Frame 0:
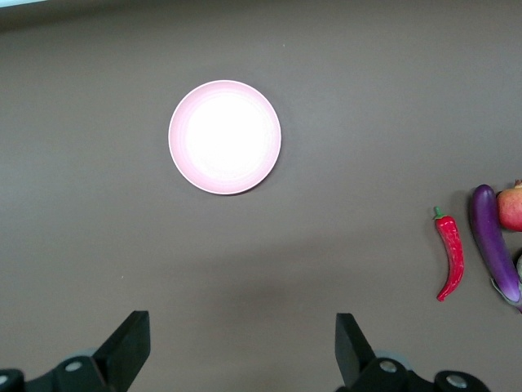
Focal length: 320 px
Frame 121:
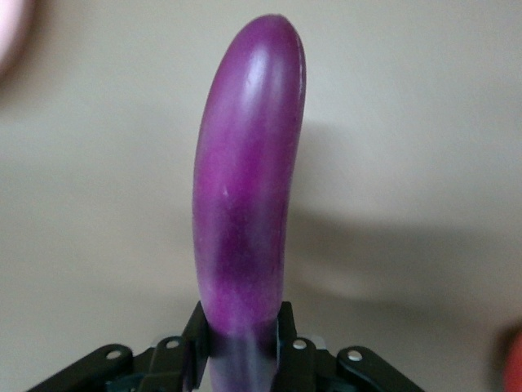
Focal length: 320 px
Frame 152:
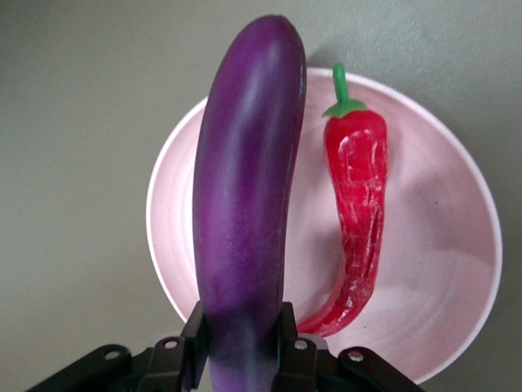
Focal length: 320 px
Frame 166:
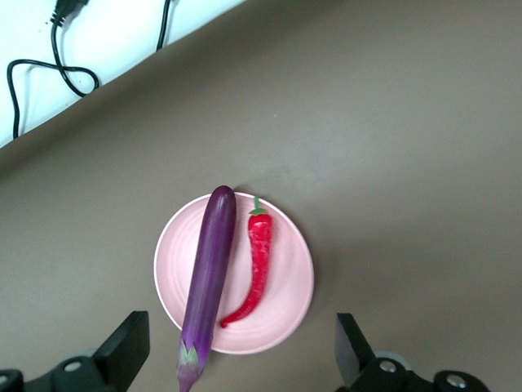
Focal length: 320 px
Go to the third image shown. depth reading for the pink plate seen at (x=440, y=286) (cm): 17
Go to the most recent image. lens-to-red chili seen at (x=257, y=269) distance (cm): 36
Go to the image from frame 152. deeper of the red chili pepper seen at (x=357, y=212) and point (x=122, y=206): point (x=122, y=206)
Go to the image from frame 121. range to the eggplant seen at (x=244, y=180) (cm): 10
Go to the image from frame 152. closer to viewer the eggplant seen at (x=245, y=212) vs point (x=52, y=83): eggplant seen at (x=245, y=212)
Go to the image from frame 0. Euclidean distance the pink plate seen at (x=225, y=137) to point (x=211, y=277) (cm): 26
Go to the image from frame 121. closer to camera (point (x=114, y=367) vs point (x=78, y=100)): point (x=114, y=367)
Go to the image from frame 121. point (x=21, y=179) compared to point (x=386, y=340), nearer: point (x=386, y=340)
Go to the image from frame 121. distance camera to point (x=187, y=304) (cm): 24
